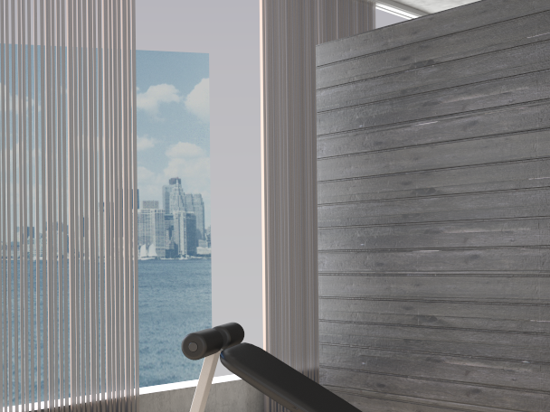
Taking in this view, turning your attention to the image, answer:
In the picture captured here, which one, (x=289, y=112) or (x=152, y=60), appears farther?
(x=152, y=60)

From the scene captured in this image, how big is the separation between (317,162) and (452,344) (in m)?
1.25

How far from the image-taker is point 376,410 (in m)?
4.09

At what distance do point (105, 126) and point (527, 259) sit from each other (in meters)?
2.11

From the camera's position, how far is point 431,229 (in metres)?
3.92

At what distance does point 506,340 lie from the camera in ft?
11.9

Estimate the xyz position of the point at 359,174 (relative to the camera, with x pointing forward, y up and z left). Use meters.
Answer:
(4.24, 0.16, -0.44)

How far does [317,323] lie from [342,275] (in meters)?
0.87

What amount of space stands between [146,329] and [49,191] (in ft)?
98.2

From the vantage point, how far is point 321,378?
4.35 meters

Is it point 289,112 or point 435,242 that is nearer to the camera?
point 435,242

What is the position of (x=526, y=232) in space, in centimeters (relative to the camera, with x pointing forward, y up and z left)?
(358, -12, -110)

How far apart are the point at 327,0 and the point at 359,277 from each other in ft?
6.65

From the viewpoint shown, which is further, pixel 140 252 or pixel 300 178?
pixel 140 252

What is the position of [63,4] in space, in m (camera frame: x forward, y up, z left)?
(3.87, 0.96, 1.02)

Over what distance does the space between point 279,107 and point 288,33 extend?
1.56ft

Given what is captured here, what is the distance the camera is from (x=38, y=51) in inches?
1280

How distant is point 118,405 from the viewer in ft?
13.0

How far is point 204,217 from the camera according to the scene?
33928 mm

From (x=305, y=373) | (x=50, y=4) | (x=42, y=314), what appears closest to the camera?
(x=50, y=4)

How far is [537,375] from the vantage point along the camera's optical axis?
3507 millimetres

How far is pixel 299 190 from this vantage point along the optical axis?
5.01 m

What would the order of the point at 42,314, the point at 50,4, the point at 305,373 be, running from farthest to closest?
the point at 42,314, the point at 305,373, the point at 50,4
